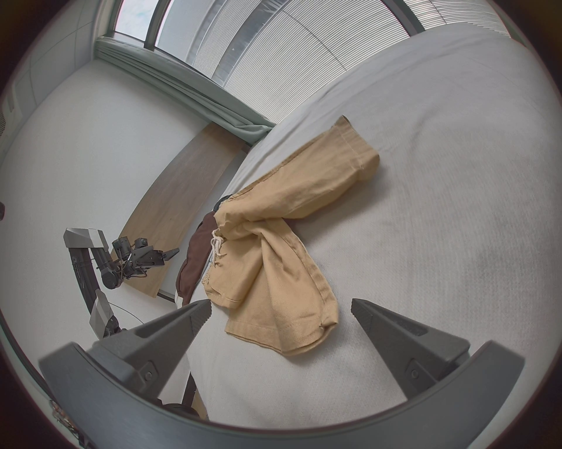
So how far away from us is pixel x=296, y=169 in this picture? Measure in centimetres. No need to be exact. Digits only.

31

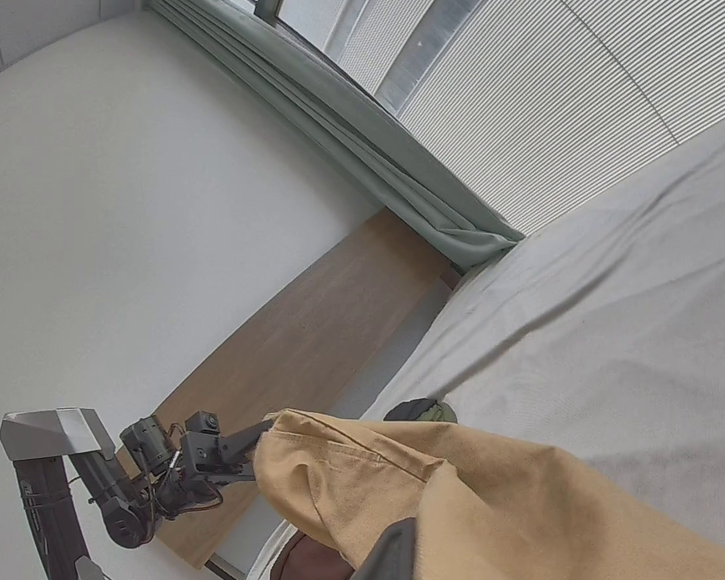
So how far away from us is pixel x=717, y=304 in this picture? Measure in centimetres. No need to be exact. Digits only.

25

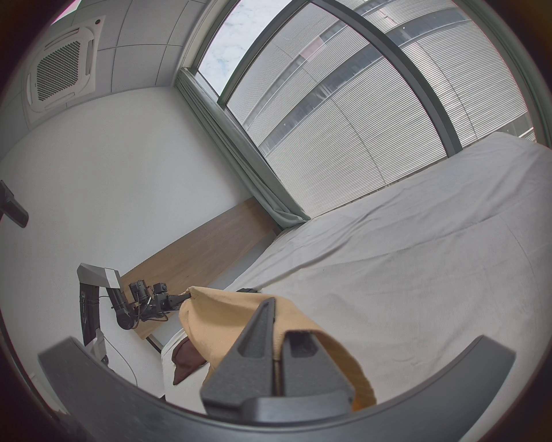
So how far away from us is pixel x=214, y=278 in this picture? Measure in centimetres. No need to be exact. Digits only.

100

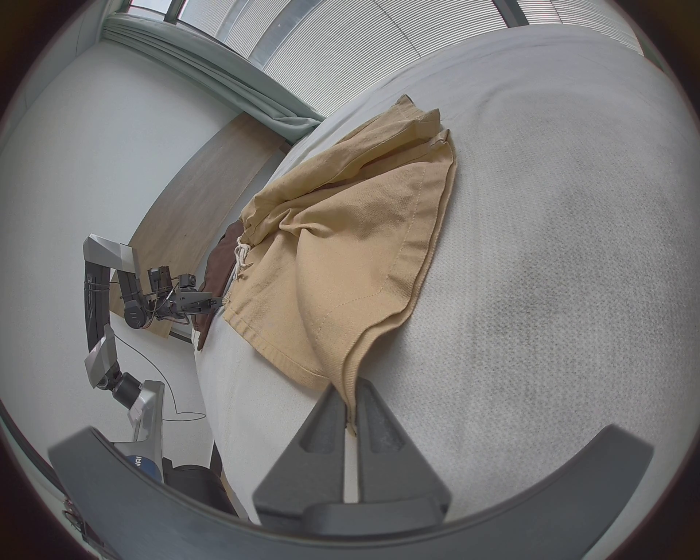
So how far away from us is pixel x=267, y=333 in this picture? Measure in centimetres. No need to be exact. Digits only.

16

